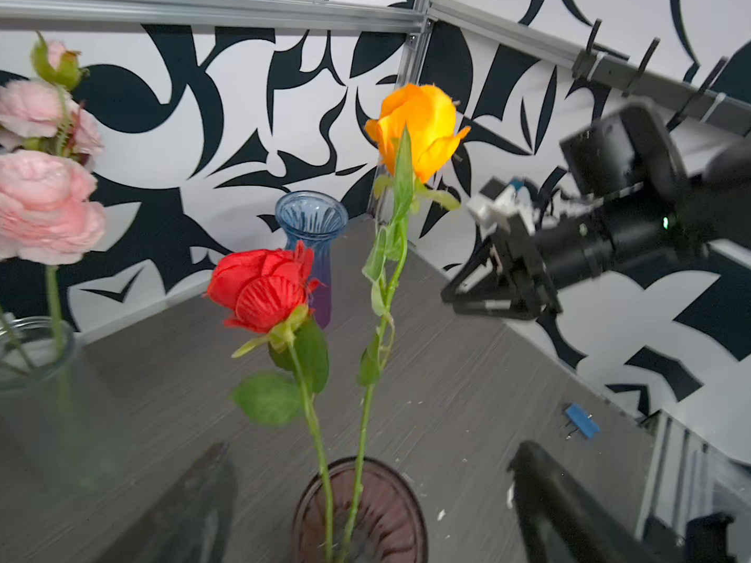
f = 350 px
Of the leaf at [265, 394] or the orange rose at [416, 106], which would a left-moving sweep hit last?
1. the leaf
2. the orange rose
1

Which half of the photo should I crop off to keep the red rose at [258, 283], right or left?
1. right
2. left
1

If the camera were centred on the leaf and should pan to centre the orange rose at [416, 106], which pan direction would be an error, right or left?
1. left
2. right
1

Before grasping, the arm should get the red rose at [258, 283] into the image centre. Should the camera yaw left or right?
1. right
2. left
2

